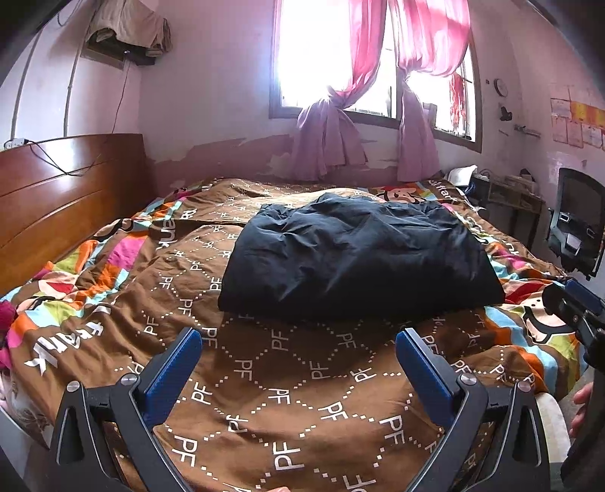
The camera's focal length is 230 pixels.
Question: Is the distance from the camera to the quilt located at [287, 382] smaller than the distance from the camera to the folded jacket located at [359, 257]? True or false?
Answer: True

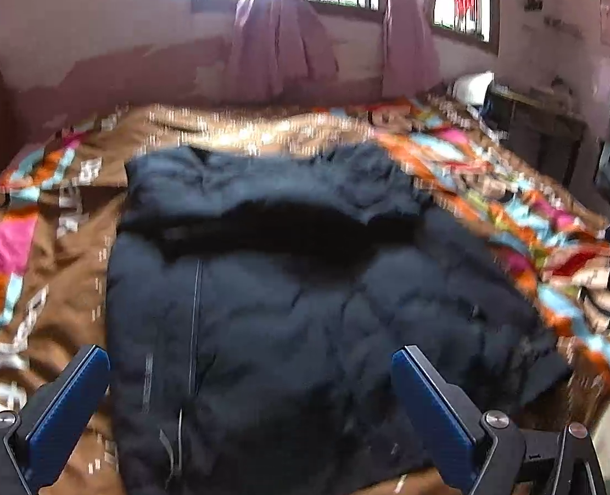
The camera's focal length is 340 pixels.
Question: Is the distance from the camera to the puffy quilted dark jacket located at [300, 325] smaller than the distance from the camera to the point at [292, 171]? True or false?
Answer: True

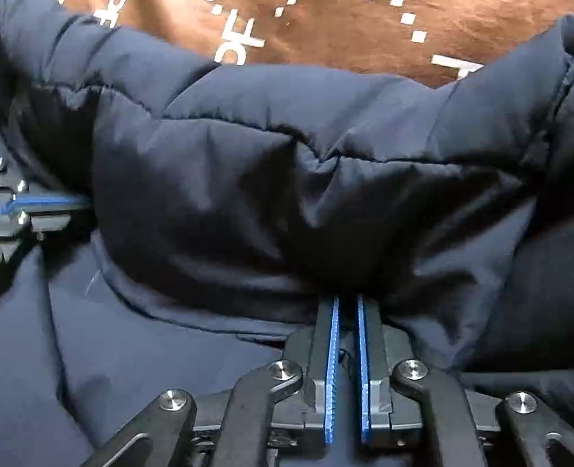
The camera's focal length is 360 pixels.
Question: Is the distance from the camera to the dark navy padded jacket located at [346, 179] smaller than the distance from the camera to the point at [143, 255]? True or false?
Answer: True

